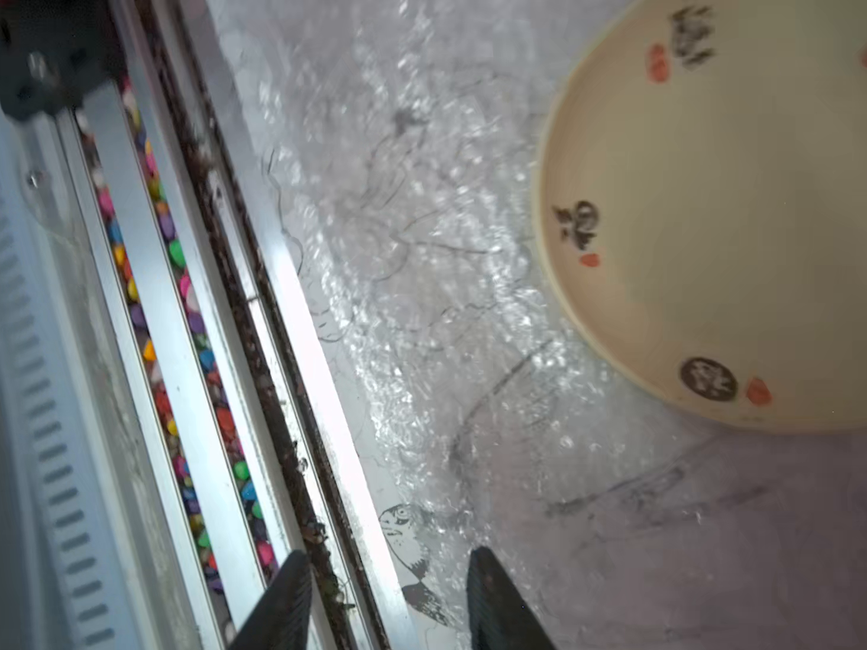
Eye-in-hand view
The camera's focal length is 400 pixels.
Which way should I jog the tool to line it up with the bubble wrap @ x=731, y=568, left or right?
A) left B) right
B) right
I need the approach-axis distance from the fingertips to the bubble wrap @ x=731, y=568.
A) 7.7 centimetres B) 3.5 centimetres
B) 3.5 centimetres
